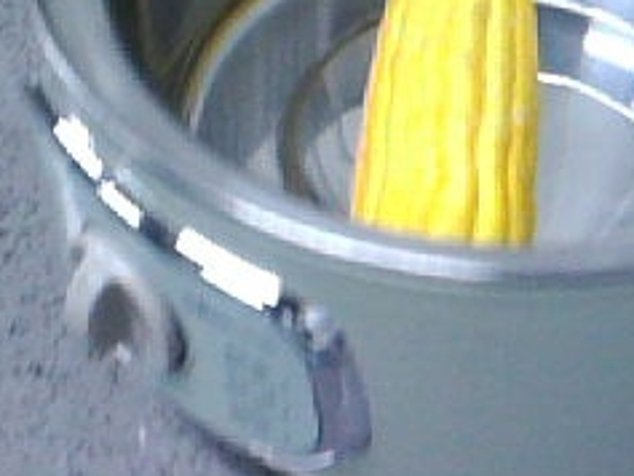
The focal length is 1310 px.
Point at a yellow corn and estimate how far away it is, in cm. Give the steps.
Position in the image: (450, 102)
Opposite edges: (379, 48), (536, 55)
Size in pixels = √((536 − 379)² + (55 − 48)²) = 157 px
Actual size ≈ 4.4 cm
Distance from the camera = focal length × actual size / size in pixels = 1310 × 4.4 / 157 = 36.7 cm
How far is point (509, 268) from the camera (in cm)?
26.8
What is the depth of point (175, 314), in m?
0.302
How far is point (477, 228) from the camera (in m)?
0.331
